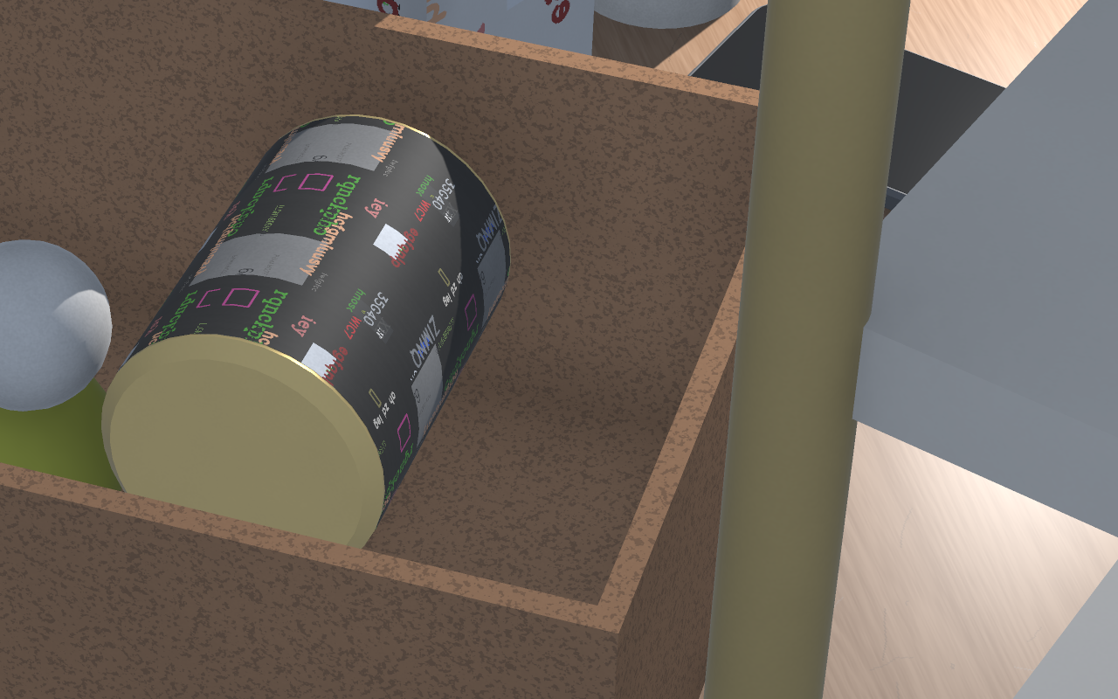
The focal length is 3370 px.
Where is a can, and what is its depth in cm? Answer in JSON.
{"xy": [314, 333], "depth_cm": 81.3}
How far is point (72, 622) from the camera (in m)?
0.784
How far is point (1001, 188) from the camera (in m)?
0.467
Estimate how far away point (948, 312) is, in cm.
44.7
